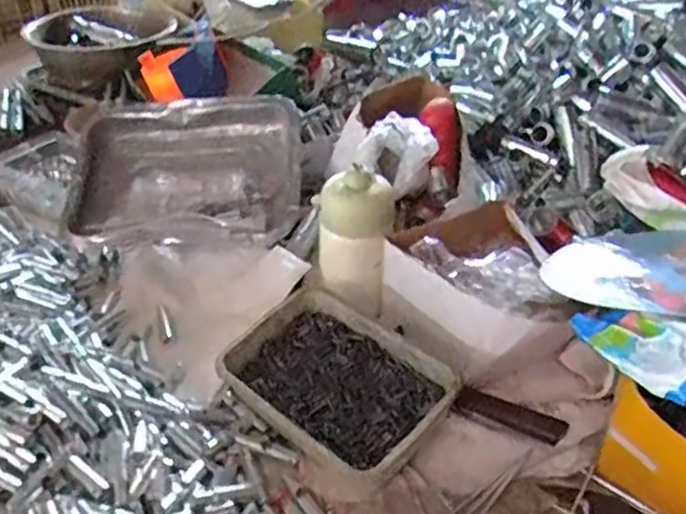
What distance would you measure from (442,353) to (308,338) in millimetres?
120

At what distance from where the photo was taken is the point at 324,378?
0.576m

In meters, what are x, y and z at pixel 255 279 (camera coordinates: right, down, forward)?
(-0.085, 0.022, 0.676)

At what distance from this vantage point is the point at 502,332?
21.80 inches

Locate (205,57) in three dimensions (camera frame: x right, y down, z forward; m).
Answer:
(-0.187, -0.271, 0.946)

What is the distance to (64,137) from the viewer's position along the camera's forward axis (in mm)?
897

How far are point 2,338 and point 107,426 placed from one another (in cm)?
11.3

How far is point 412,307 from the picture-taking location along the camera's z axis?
24.64 inches

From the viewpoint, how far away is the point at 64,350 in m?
0.548

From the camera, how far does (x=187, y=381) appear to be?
1.975 ft

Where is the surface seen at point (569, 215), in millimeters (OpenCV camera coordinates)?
(239, -44, 735)

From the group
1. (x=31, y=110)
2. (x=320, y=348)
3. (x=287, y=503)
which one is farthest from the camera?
(x=31, y=110)

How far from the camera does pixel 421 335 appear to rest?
629 millimetres

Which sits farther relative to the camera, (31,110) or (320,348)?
(31,110)

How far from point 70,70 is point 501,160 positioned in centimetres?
64.7

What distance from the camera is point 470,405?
1.884ft

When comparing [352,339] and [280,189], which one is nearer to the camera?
[352,339]

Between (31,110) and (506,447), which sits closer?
(506,447)

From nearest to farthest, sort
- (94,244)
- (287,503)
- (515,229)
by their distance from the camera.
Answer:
(287,503) → (515,229) → (94,244)

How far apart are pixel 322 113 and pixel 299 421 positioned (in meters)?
0.432

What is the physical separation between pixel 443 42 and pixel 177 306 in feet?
1.919

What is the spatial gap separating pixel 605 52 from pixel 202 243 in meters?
0.514

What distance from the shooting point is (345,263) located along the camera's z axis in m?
0.629
